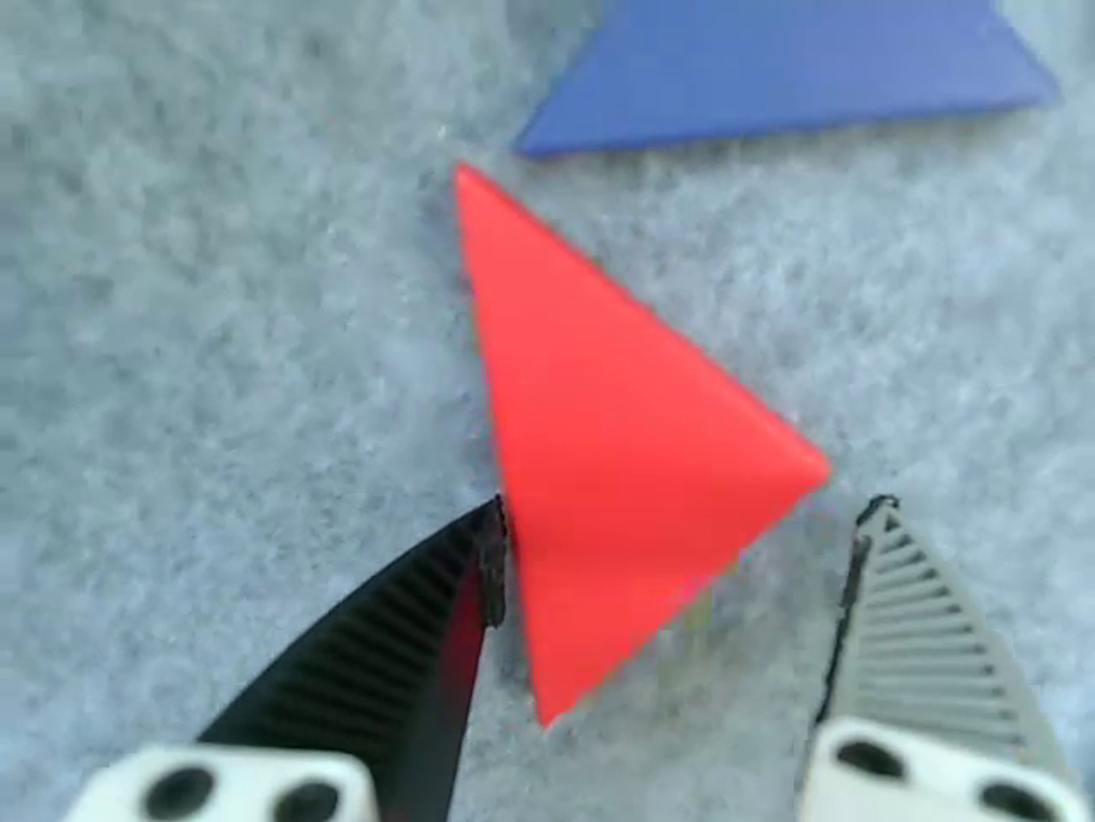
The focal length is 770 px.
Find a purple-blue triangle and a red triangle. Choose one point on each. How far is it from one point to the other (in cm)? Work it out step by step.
Purple-blue triangle: at (671, 69), depth ≈ 8.9 cm
Red triangle: at (647, 466), depth ≈ 11.1 cm
Difference in the image plane ≈ 4.7 cm
Depth difference = 11.1 − 8.9 = 2.2 cm
Total distance = √(difference in the image plane² + depth difference²) = √(4.7² + 2.2²) = 5.2 cm
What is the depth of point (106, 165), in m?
0.104
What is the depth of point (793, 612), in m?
0.135
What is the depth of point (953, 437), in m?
0.120
